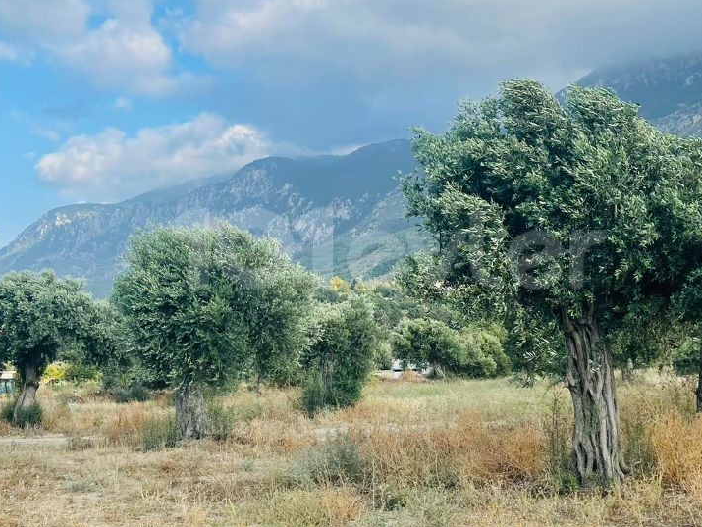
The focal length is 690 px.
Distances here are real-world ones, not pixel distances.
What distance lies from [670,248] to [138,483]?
39.0ft

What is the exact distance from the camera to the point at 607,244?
11.7 m

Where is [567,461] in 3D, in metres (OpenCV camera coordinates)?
(4.19, 3.81, 13.20)

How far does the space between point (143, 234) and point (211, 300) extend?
162 inches

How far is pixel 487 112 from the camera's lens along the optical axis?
13083 millimetres

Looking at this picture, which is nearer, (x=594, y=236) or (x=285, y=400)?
(x=594, y=236)

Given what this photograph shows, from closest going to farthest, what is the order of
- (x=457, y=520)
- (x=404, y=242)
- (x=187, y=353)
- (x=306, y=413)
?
(x=457, y=520) < (x=404, y=242) < (x=187, y=353) < (x=306, y=413)

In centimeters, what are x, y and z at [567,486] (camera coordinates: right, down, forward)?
(386, 395, 1218)

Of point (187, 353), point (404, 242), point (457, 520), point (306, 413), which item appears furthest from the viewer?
point (306, 413)

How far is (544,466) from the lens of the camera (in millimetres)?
13146

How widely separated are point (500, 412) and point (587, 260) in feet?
49.7

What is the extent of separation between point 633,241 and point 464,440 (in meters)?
6.27

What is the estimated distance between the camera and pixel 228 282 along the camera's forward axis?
74.2 feet

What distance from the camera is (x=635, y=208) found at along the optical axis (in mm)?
11193

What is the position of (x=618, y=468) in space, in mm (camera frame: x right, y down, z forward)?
(4804, 3677, 12270)

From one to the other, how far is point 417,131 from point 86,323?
24.6 m

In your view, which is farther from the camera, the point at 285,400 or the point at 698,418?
the point at 285,400

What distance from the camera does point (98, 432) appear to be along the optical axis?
87.3 feet

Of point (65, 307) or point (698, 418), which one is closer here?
point (698, 418)

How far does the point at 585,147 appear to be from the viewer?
11.6m

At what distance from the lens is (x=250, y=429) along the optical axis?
23.7 meters

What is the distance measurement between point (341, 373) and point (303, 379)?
1.94m

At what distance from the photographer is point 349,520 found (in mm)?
11237
